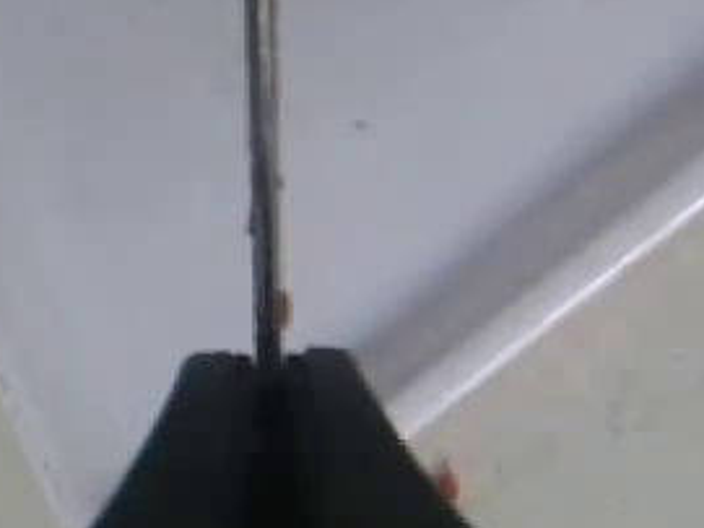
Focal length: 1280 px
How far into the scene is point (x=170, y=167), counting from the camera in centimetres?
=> 24.7
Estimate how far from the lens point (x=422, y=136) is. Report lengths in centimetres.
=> 22.6
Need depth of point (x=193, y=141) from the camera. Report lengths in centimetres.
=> 24.6
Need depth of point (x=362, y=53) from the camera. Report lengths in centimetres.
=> 23.3
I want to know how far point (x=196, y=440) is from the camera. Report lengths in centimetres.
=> 10.0
